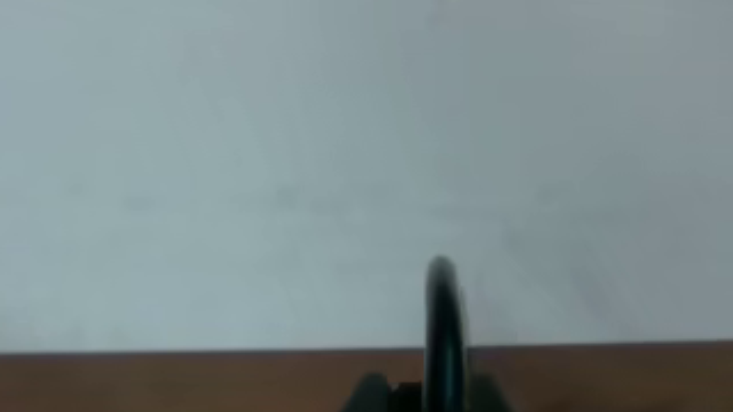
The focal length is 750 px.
- depth of point (319, 127)
Measure in m.
- Approx. 0.521 m
- depth of point (592, 51)
Measure in m.
- Approx. 0.526 m
- depth of point (708, 170)
Measure in m.
- Approx. 0.608 m
- depth of point (253, 24)
Measure in m.
- Approx. 0.474 m
- depth of point (211, 223)
Measure in m.
- Approx. 0.548 m
